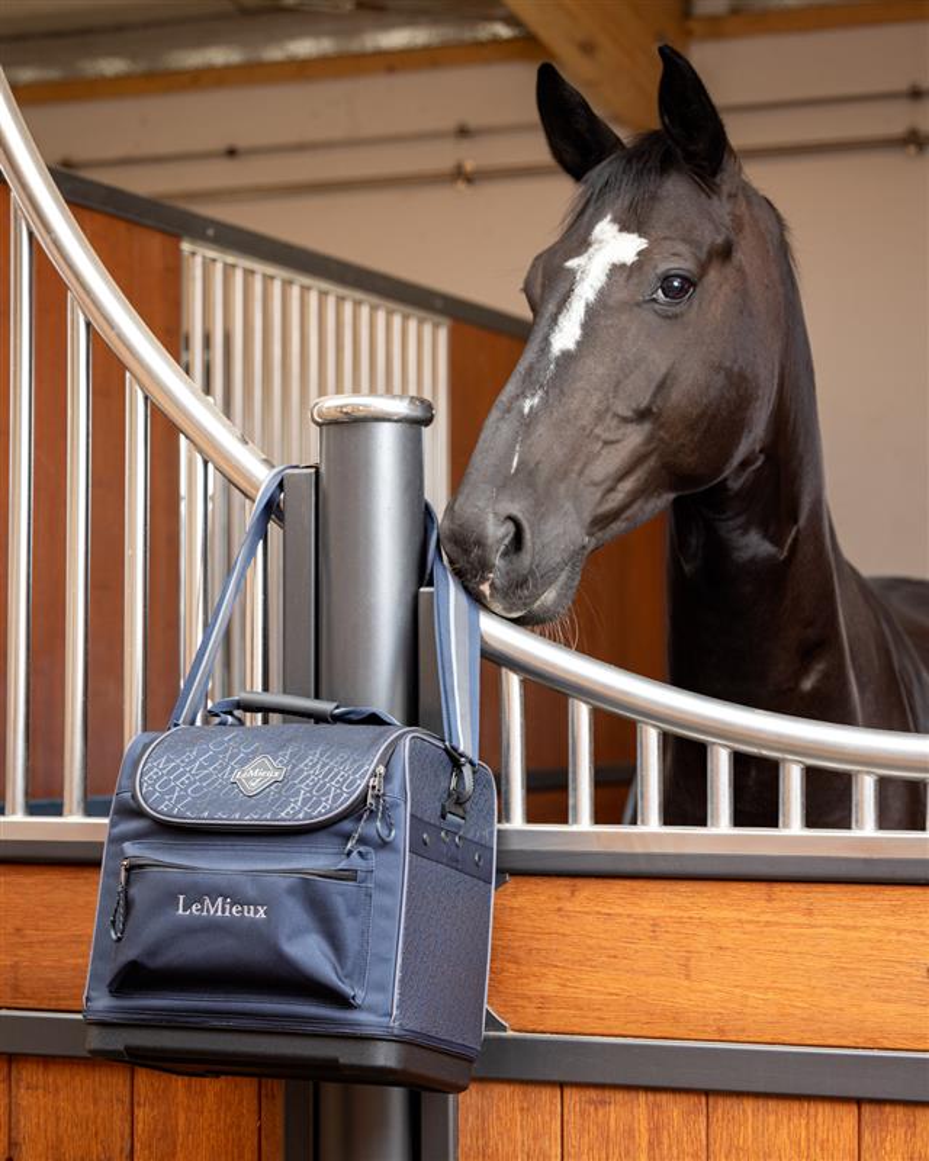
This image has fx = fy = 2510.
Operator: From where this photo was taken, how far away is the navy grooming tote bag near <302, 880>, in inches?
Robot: 90.8 inches
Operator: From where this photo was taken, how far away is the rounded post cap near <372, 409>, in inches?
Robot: 101.4 inches
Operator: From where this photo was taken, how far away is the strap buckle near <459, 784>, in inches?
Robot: 95.4 inches
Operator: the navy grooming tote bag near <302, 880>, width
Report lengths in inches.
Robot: 14.7 inches
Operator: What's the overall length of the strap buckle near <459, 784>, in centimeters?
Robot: 6.6 centimeters
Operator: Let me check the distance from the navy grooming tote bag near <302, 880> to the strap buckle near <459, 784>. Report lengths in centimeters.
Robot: 20.2 centimeters
